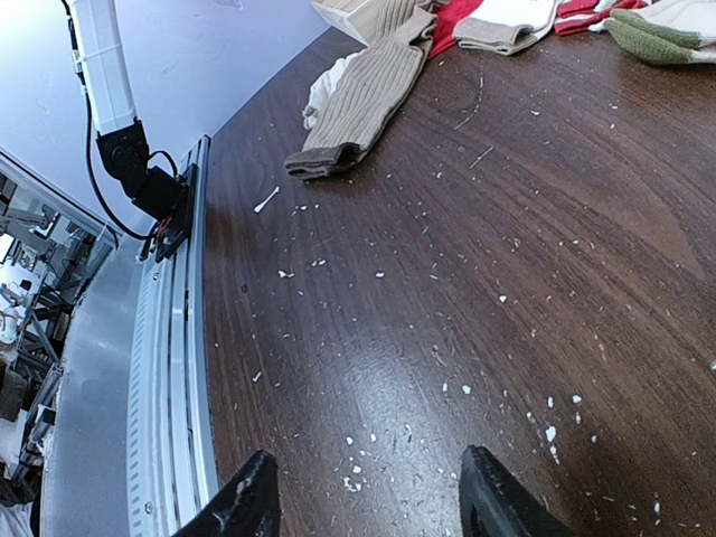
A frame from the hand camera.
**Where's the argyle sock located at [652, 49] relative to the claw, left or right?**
Right.

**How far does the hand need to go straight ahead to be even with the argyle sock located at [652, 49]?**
105 mm.

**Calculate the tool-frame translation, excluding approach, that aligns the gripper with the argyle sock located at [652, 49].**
Right: 149 mm, up: 136 mm.

